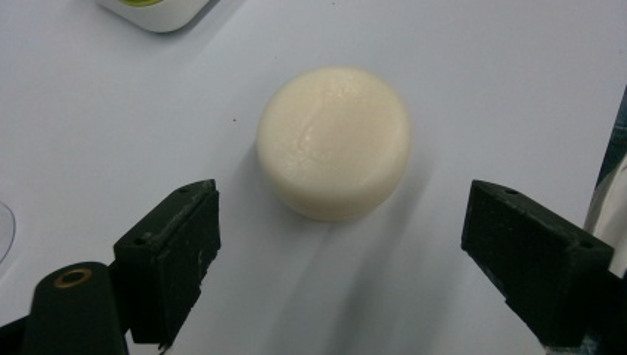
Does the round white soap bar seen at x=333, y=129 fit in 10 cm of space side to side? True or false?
True
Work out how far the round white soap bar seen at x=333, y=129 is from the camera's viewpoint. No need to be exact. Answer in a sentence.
The camera sees the round white soap bar seen at x=333, y=129 at a depth of 13 cm.
